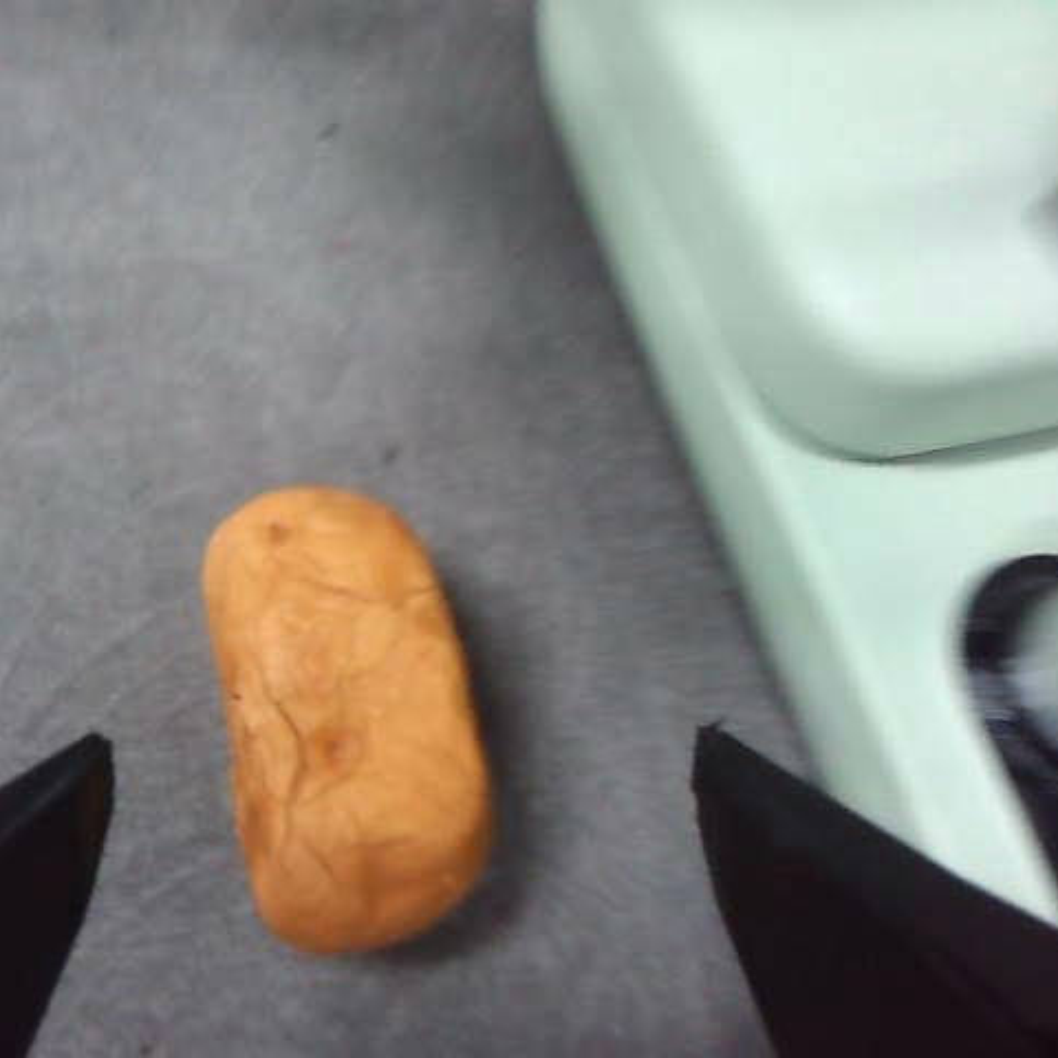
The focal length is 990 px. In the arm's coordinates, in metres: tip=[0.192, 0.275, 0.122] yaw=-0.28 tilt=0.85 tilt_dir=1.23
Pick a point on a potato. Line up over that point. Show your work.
Potato: pixel (347, 715)
Where the gripper would land: (383, 844)
Gap right in the picture ≈ -0.008 m
Gap up in the picture ≈ 0.023 m
Picture right, in the arm's axes = (cos(yaw), sin(yaw)) = (cos(-0.28), sin(-0.28)) = (0.961, -0.276)
Picture up, in the arm's axes = (-sin(yaw), cos(yaw)) = (0.276, 0.961)
Move = gap right × picture right + gap up × picture up = -0.008 × (0.961, -0.276) + 0.023 × (0.276, 0.961) = (-0.001, 0.024) m
New position = tip + move = (0.192, 0.275) + (-0.001, 0.024) = (0.191, 0.299) m
Distance to move = √((-0.001)² + 0.024²) = 0.024 m
Lined up to begin with (within 0.02 m)? 0.024 ≥ 0.02, so no
